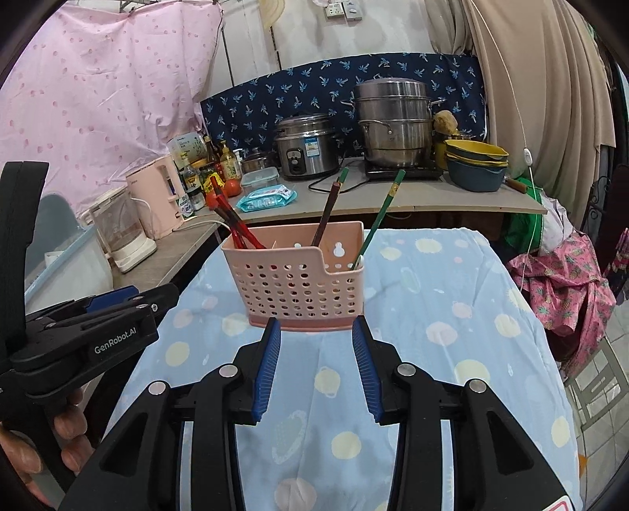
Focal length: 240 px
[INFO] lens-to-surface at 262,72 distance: 0.978 meters
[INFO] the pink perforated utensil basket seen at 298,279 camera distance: 0.311 meters
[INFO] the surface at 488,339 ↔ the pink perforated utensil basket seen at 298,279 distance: 0.294 meters
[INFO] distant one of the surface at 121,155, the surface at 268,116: The surface at 268,116
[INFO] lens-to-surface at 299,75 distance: 0.893 meters
